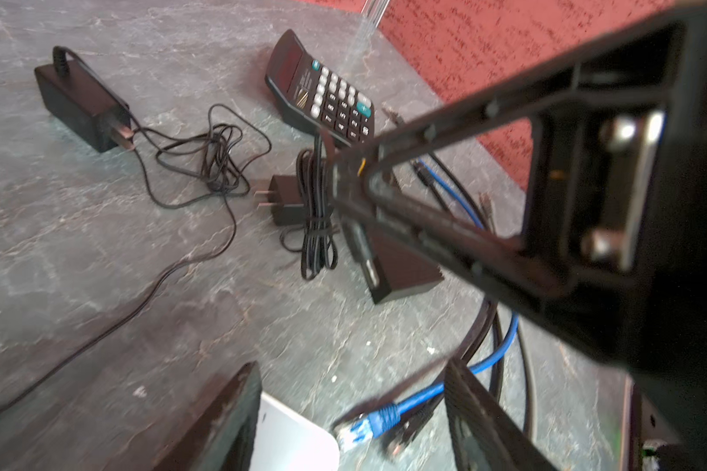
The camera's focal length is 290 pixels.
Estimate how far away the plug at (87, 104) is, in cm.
20.9
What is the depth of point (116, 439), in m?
0.144
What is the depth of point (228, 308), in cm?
19.9
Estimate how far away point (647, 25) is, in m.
0.051
